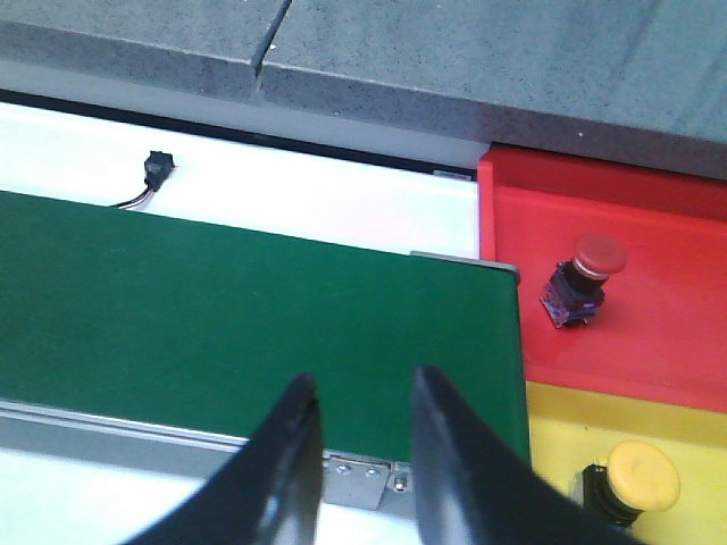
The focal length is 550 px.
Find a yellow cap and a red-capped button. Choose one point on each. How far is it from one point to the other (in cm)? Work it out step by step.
Yellow cap: pixel (642, 476), depth ≈ 28.8 cm
Red-capped button: pixel (599, 254), depth ≈ 38.8 cm
Offset across the image ≈ 11.7 cm
Depth offset = 38.8 − 28.8 = 10.0 cm
Distance = √(offset across the image² + depth offset²) = √(11.7² + 10.0²) = 15.4 cm
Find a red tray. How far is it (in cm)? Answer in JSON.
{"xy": [654, 343], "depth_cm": 43.3}
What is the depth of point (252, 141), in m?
0.55
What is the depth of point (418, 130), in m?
0.50
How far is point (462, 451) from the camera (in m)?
0.09
